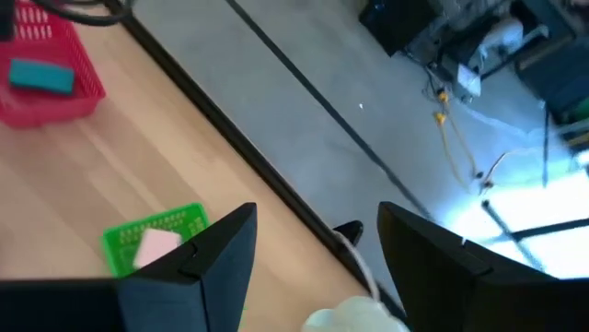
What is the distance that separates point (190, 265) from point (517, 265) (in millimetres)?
68

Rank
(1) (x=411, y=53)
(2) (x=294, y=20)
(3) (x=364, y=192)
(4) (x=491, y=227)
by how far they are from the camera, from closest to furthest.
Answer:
1. (3) (x=364, y=192)
2. (2) (x=294, y=20)
3. (4) (x=491, y=227)
4. (1) (x=411, y=53)

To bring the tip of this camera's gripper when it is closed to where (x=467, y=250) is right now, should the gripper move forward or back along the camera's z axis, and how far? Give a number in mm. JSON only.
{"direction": "back", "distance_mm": 40}

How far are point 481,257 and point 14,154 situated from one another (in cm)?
46.9

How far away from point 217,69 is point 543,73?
4478mm

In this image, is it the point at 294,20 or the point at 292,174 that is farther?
the point at 294,20

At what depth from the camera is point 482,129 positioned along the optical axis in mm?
3003

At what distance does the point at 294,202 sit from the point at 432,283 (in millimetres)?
435

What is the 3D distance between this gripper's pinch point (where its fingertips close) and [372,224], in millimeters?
1764

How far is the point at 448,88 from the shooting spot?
2913 mm

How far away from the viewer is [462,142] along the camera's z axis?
8.843ft

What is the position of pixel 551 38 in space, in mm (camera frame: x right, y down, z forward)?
(2123, -1029, 2434)

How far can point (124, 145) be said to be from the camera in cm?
41.7

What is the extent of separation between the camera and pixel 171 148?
1.475 ft

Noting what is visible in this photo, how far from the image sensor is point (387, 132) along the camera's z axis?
2.198m

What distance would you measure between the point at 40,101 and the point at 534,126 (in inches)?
187.94

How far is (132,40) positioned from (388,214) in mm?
537

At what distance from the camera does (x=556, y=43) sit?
8.687 ft

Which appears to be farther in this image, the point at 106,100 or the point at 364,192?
the point at 364,192

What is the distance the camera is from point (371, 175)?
1.938 m

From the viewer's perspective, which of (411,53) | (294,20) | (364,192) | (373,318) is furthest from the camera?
(411,53)

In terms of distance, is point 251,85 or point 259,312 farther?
point 251,85

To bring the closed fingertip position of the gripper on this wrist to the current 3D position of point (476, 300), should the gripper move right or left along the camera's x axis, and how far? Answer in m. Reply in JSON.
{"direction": "right", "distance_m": 0.025}

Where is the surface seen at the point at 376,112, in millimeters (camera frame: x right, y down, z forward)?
(624, -387, 2232)

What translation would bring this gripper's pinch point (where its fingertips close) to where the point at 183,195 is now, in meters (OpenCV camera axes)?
(-0.168, 0.027, 0.321)

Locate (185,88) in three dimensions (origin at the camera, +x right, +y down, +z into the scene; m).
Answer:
(-0.177, -0.123, 0.490)

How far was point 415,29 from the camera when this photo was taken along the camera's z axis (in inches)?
96.23
